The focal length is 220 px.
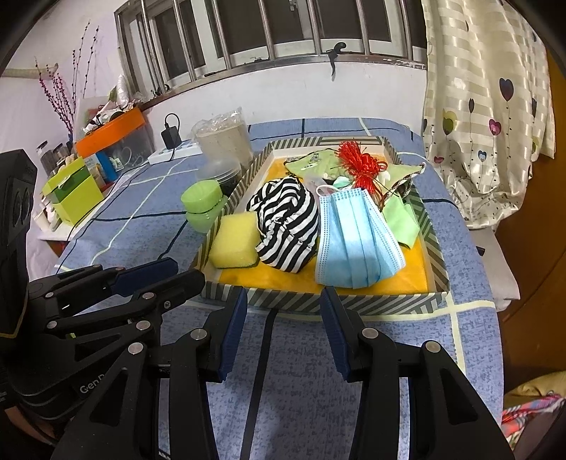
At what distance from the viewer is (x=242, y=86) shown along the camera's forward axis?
0.551m

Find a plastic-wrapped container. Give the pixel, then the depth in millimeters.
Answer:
[225,141], 301 millimeters

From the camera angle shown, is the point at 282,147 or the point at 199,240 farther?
the point at 282,147

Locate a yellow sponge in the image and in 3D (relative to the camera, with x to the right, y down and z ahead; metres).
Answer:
(235, 240), at (-0.046, 0.003, 0.215)

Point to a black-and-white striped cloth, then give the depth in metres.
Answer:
[288,226], 0.188 metres

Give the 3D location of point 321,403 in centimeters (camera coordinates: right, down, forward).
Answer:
(2.8, 11.6, 11.9)

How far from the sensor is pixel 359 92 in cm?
50.7

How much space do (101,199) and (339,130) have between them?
738 mm

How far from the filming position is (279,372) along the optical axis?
141mm

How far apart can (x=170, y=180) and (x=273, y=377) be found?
46.4cm

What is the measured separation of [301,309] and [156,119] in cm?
86.3

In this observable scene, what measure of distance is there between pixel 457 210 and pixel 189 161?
0.589m

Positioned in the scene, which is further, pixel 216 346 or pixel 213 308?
pixel 213 308

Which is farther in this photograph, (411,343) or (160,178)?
(160,178)

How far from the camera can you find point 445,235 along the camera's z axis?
198mm

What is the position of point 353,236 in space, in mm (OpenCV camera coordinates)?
(57, -1, 167)

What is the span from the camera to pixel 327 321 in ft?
0.330

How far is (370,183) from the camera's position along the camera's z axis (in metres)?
0.213

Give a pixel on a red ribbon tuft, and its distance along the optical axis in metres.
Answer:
(361,162), 0.219 metres

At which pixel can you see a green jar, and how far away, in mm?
[203, 205], 241 mm

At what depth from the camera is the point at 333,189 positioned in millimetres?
210

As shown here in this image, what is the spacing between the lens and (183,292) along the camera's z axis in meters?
0.123

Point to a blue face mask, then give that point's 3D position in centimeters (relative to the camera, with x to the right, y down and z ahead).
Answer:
[357,237], at (6.1, 0.0, 16.6)
